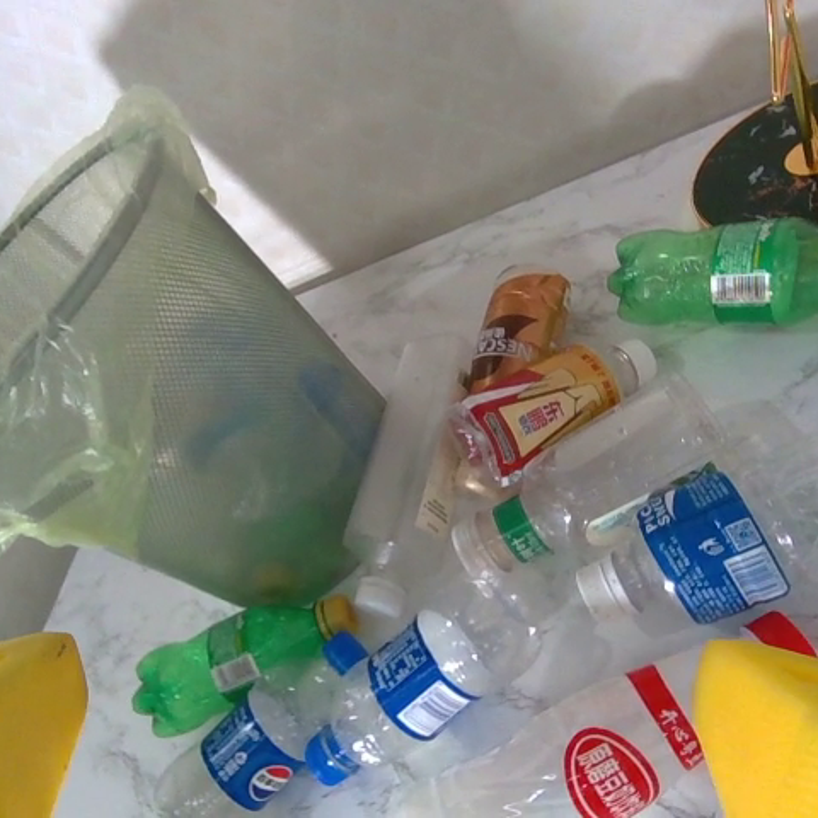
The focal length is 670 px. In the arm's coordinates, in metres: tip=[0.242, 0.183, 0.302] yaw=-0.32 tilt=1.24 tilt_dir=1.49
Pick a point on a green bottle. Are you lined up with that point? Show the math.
Green bottle: pixel (781, 271)
Going straight down, the gripper lands: below the image
Error right in the image: about 0.104 m
Error up in the image: about 0.272 m
Image right, in the arm's axes = (cos(yaw), sin(yaw)) = (cos(-0.32), sin(-0.32)) = (0.949, -0.315)
Image up, in the arm's axes = (-sin(yaw), cos(yaw)) = (0.315, 0.949)
Move = error right * image right + error up * image up = 0.104 * (0.949, -0.315) + 0.272 * (0.315, 0.949) = (0.184, 0.225) m
Goal = tip + move = (0.242, 0.183) + (0.184, 0.225) = (0.426, 0.408) m
Distance to move = sqrt(0.184^2 + 0.225^2) = 0.291 m
Lined up (within 0.02 m)? 0.291 >= 0.02, so no
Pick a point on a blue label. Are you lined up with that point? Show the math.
Blue label: pixel (709, 546)
Going straight down, the gripper lands: below the image
Error right in the image: about 0.020 m
Error up in the image: about 0.124 m
Image right, in the arm's axes = (cos(yaw), sin(yaw)) = (cos(-0.32), sin(-0.32)) = (0.949, -0.315)
Image up, in the arm's axes = (-sin(yaw), cos(yaw)) = (0.315, 0.949)
Move = error right * image right + error up * image up = 0.020 * (0.949, -0.315) + 0.124 * (0.315, 0.949) = (0.058, 0.111) m
Goal = tip + move = (0.242, 0.183) + (0.058, 0.111) = (0.300, 0.294) m
Distance to move = sqrt(0.058^2 + 0.111^2) = 0.125 m
Lined up (within 0.02 m)? 0.125 >= 0.02, so no
